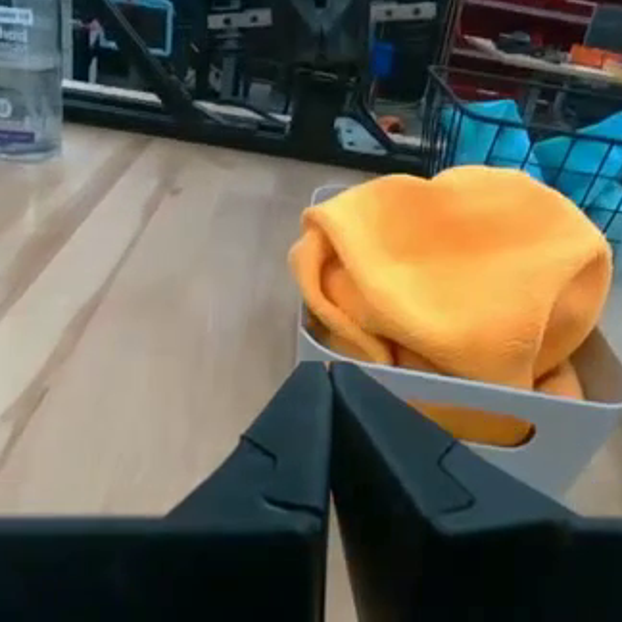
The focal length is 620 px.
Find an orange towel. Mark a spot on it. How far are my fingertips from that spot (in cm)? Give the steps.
Where the fingertips would meet: at (333, 384), depth: about 10.9 cm
Orange towel: at (450, 265), depth: about 27.8 cm
Forward = object depth - fingertip depth = 27.8 - 10.9 = 16.9 cm
Right of the fingertips: about 6.9 cm
Down from the fingertips: about -2.4 cm
Straight-line distance = sqrt(forward^2 + right^2 + down^2) = sqrt(16.9^2 + 6.9^2 + (-2.4)^2) = 18.4 cm
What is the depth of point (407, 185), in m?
0.30
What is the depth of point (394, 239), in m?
0.29
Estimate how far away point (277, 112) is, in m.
0.78
